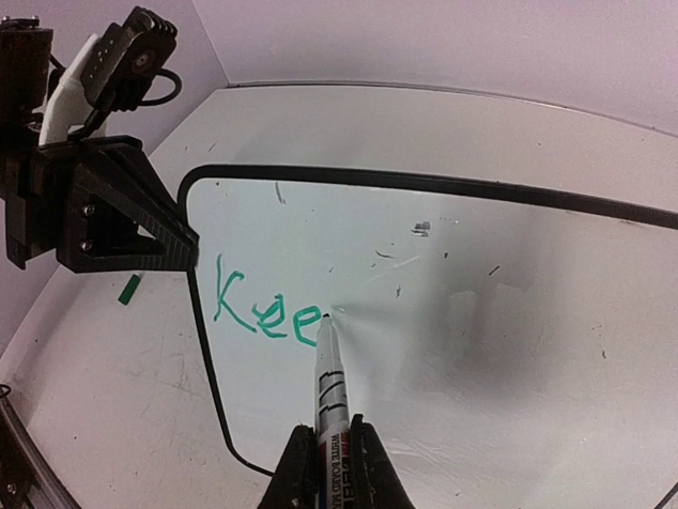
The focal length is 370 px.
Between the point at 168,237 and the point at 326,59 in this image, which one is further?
the point at 326,59

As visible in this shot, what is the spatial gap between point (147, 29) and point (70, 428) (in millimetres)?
413

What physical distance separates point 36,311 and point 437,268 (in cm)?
60.3

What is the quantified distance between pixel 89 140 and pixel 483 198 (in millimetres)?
204

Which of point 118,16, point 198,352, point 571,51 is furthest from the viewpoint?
point 118,16

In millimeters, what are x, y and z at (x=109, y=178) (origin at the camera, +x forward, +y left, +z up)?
(155, 113, 38)

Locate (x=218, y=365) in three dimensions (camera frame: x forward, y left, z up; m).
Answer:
(0.202, 0.071, -0.065)

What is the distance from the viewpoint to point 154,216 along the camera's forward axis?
0.533 feet

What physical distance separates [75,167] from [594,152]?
1.665 ft

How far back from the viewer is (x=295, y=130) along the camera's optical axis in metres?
0.528

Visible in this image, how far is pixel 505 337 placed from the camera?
13.0cm

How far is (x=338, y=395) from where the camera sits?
10.6 cm

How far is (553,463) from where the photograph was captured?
14.1 centimetres

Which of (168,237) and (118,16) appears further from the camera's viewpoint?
(118,16)

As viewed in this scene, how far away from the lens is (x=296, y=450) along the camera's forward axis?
0.077 metres

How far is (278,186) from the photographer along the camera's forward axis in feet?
0.472

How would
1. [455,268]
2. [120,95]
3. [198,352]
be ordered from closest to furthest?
[455,268] → [120,95] → [198,352]

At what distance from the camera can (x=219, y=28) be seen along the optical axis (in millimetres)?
632

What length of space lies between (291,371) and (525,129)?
422 mm

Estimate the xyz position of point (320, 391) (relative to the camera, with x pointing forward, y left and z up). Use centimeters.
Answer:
(10.9, 0.6, -4.3)

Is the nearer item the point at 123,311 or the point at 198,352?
the point at 198,352

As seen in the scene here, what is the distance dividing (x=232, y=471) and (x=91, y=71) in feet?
0.978

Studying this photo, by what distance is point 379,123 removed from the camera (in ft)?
1.612
